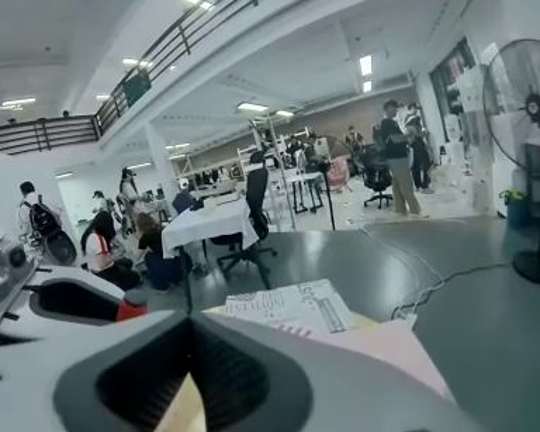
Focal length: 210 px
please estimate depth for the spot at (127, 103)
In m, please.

Roughly 3.340 m.

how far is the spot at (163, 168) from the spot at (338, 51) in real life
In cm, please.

Roughly 372.3 cm.

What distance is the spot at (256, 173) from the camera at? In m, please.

Close to 2.210 m.

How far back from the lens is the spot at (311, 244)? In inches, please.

Somewhere near 100.8 in.

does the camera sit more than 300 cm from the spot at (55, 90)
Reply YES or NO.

YES.

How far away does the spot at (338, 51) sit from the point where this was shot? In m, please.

Its depth is about 3.226 m.

